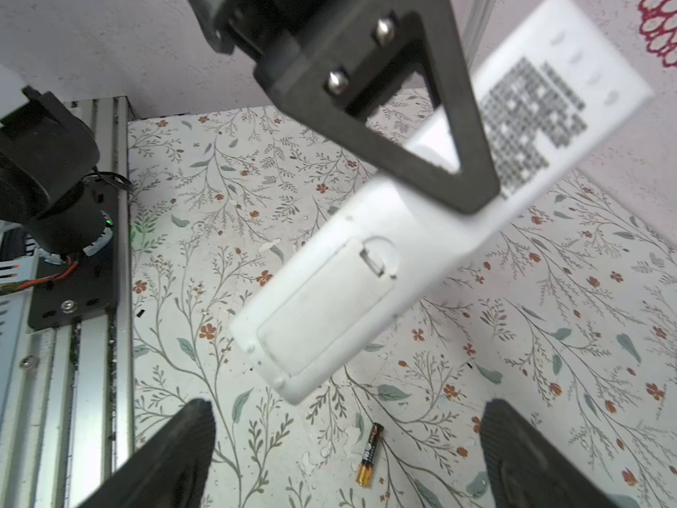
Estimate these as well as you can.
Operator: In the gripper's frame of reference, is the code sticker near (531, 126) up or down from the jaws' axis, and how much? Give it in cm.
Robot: 6.8 centimetres up.
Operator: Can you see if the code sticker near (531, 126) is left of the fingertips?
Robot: No.
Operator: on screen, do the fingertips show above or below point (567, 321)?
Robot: Below.
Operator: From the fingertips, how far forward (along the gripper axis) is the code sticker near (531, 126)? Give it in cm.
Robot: Roughly 5.4 centimetres.
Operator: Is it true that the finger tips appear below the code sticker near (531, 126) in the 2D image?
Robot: Yes.
